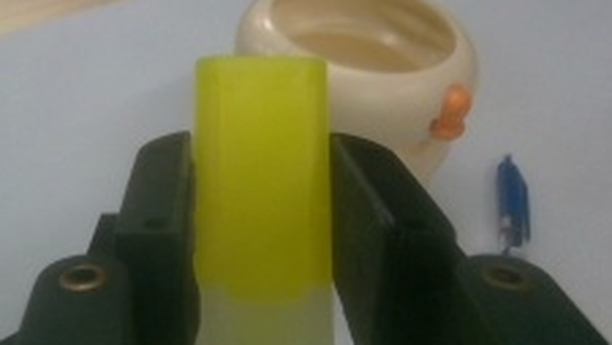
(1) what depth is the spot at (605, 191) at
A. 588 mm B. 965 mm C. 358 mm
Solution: C
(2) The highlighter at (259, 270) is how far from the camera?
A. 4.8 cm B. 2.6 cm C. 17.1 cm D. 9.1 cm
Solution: D
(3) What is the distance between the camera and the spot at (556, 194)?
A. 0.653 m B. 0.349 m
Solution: B
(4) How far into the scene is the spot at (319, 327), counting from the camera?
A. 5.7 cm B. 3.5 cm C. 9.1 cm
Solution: C
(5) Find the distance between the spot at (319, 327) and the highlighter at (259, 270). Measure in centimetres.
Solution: 1.2 cm
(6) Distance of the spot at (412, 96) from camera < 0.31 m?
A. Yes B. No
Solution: A
